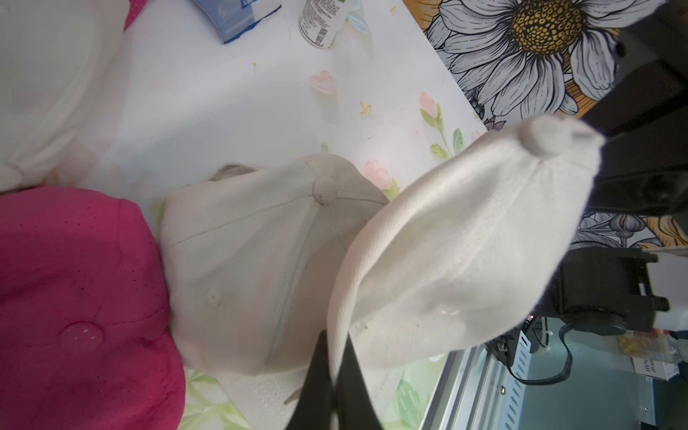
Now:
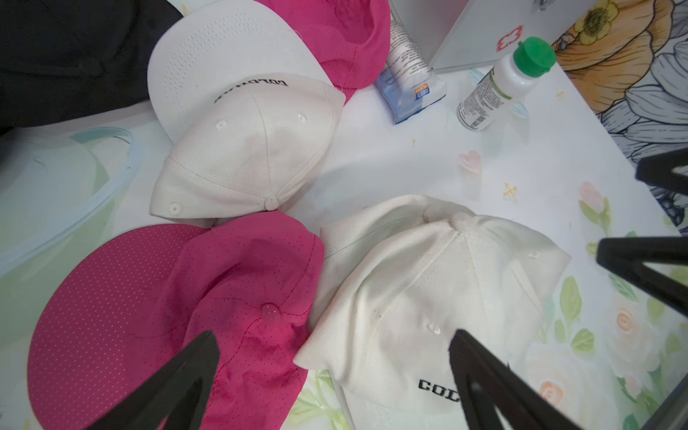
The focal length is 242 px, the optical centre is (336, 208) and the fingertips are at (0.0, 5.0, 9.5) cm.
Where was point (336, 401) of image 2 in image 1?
[221, 393]
